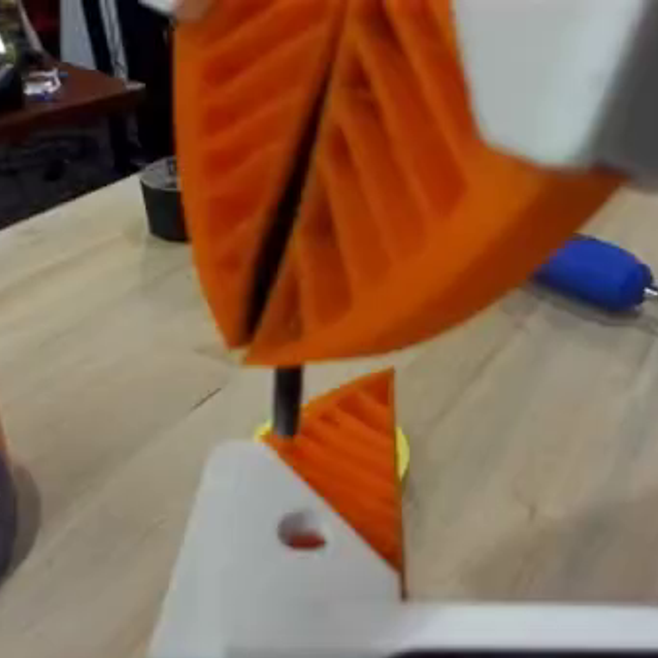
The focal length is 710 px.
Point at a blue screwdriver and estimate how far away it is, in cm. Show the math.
Location: (592, 272)
Endpoints: (597, 305), (618, 247)
Size in pixels = √((618 − 597)² + (305 − 247)²) = 62 px
Real size ≈ 4.5 cm
Depth = focal length × real size ÷ size in pixels = 710 × 4.5 ÷ 62 = 51.5 cm
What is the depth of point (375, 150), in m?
0.11
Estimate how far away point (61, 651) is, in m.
0.31
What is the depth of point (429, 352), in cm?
49.1
